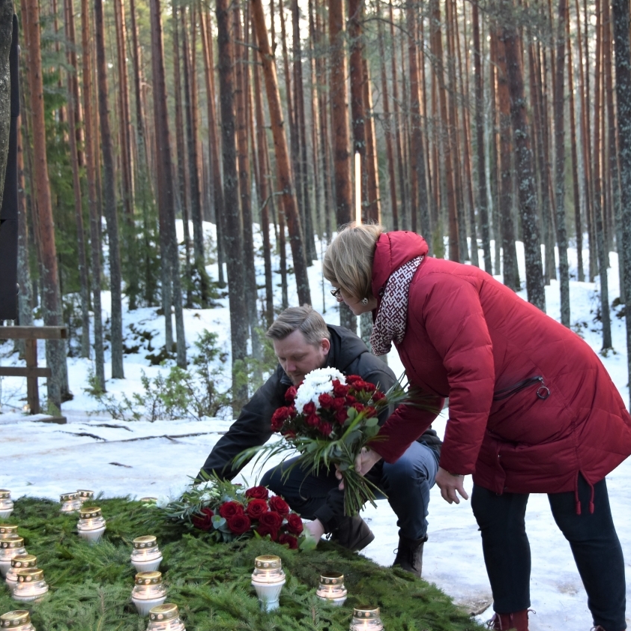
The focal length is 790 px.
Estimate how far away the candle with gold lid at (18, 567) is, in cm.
248.0
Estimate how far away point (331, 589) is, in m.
2.482
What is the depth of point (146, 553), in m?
2.629
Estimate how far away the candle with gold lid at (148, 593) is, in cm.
231.4
